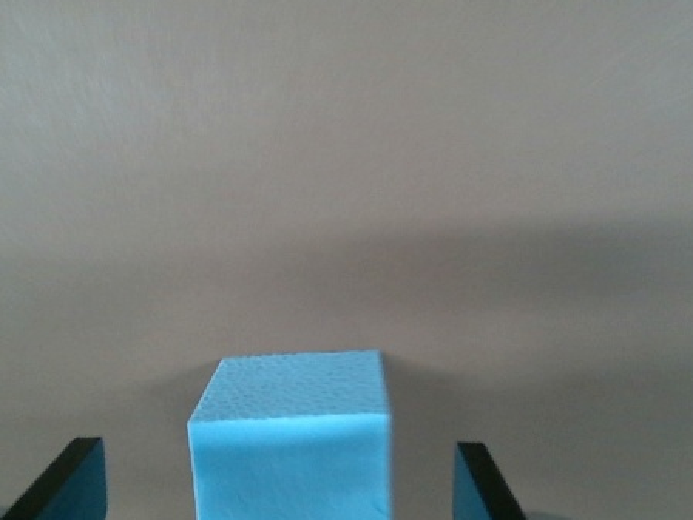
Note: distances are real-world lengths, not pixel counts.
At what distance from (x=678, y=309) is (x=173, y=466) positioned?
0.200 m

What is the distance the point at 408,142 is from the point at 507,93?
1.52 inches

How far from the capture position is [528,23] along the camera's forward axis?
20.7cm

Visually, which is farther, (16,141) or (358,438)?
(16,141)

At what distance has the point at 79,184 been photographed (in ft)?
0.701

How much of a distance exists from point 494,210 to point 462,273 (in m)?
0.026

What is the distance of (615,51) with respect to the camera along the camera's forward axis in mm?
209

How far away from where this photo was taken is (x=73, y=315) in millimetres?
222

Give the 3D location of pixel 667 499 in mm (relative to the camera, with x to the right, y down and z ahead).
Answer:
(124, 92, 237)

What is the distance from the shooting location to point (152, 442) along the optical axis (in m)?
0.231

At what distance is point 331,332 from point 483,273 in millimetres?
60

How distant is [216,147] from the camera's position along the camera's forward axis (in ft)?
0.697

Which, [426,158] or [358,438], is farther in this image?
[426,158]

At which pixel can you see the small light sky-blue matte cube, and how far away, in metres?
(292, 476), 0.158 metres

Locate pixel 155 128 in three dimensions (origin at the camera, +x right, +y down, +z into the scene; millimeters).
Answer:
(-69, -47, 211)

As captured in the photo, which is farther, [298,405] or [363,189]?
[363,189]

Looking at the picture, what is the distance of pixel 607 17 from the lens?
207mm

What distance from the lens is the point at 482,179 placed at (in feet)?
0.708
